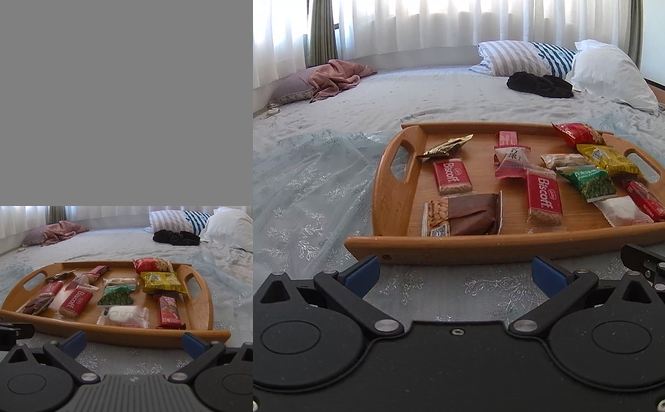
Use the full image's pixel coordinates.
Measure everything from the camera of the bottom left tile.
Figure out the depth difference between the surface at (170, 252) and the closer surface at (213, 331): 378 millimeters
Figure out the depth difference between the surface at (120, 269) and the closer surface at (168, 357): 211 millimeters
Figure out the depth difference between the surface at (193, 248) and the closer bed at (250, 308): 410 millimeters
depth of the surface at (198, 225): 979 millimeters
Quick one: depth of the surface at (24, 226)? 1039 millimeters
